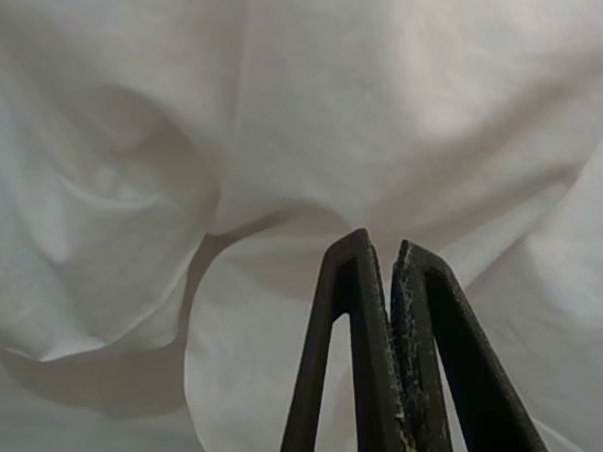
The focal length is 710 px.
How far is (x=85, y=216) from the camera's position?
0.170m

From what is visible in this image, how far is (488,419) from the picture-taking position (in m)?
0.090

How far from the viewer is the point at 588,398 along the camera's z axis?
18.6 cm

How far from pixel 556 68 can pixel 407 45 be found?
0.039m

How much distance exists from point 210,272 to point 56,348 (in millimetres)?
48

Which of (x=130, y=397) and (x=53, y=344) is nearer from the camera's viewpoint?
(x=53, y=344)

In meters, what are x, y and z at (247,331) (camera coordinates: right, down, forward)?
(-0.014, 0.029, 0.189)

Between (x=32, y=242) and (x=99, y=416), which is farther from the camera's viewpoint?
(x=99, y=416)

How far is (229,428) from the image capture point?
0.187 metres

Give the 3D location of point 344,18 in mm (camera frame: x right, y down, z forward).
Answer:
(8, -39, 135)

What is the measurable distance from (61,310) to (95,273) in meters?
0.016

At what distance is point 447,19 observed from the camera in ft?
0.482

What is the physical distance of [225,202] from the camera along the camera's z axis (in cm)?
16.1

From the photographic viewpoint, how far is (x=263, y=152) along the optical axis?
0.487 feet

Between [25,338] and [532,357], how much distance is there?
13.8 cm

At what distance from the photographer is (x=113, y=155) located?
16.3 centimetres

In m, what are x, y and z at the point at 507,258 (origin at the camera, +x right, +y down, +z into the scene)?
(0.055, 0.009, 0.185)

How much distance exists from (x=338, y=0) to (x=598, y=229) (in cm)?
9.9

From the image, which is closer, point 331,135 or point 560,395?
point 331,135

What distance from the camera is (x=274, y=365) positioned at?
0.188m

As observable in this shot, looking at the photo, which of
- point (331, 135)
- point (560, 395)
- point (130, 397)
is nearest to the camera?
point (331, 135)

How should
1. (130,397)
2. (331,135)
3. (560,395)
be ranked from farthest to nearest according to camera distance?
1. (130,397)
2. (560,395)
3. (331,135)
